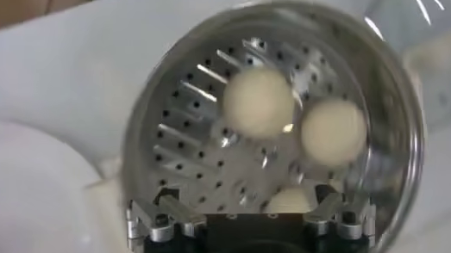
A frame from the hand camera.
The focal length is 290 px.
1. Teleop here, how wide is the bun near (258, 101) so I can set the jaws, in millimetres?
75 mm
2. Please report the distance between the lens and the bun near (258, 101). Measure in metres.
0.281 m
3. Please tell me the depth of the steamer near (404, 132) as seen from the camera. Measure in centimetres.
30.6 cm
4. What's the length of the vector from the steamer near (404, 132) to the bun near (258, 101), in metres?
0.164 m
